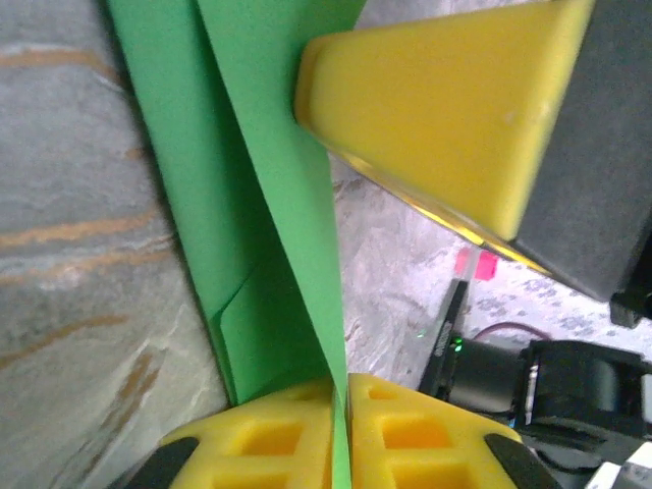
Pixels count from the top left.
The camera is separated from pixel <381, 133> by 64 mm.
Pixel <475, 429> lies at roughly 64 mm from the camera.
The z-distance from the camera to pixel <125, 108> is 47 mm.
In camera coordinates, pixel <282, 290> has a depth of 79 mm.
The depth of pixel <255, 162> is 63 mm.
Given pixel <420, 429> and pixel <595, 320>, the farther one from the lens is pixel <595, 320>.
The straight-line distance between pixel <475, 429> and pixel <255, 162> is 56 mm.
